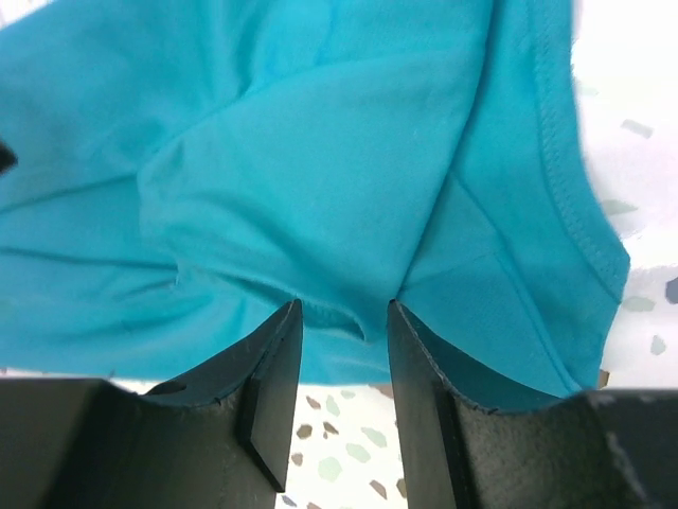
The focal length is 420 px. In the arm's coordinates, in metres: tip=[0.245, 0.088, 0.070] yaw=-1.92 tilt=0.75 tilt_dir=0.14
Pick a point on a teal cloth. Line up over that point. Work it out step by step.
Teal cloth: pixel (231, 158)
Where the gripper would land: (384, 279)
Gap right in the picture ≈ -0.082 m
Gap up in the picture ≈ 0.054 m
Picture right, in the arm's axes = (cos(yaw), sin(yaw)) = (cos(-1.92), sin(-1.92)) = (-0.342, -0.940)
Picture up, in the arm's axes = (-sin(yaw), cos(yaw)) = (0.940, -0.342)
Move = gap right × picture right + gap up × picture up = -0.082 × (-0.342, -0.940) + 0.054 × (0.940, -0.342) = (0.079, 0.059) m
Goal = tip + move = (0.245, 0.088) + (0.079, 0.059) = (0.324, 0.147) m
Length of the move = √(0.079² + 0.059²) = 0.099 m
Lined up before moving (within 0.02 m)? 0.099 ≥ 0.02, so no
